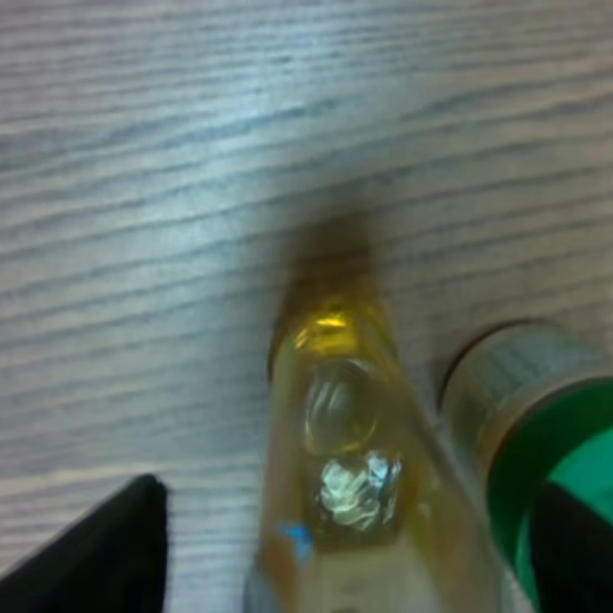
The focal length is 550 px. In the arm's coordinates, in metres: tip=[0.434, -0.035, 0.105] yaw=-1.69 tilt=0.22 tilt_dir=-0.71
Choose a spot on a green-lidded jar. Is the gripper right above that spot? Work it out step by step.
Green-lidded jar: pixel (559, 419)
Where the gripper would land: (326, 329)
Error right in the image ≈ 0.054 m
Error up in the image ≈ -0.004 m
Image right, in the arm's axes = (cos(yaw), sin(yaw)) = (cos(-1.69), sin(-1.69)) = (-0.119, -0.993)
Image up, in the arm's axes = (-sin(yaw), cos(yaw)) = (0.993, -0.119)
Move = error right × image right + error up × image up = 0.054 × (-0.119, -0.993) + (-0.004) × (0.993, -0.119) = (-0.010, -0.053) m
Goal = tip + move = (0.434, -0.035) + (-0.010, -0.053) = (0.424, -0.088) m
Distance to move = √((-0.010)² + (-0.053)²) = 0.054 m
Lined up (within 0.02 m)? 0.054 ≥ 0.02, so no
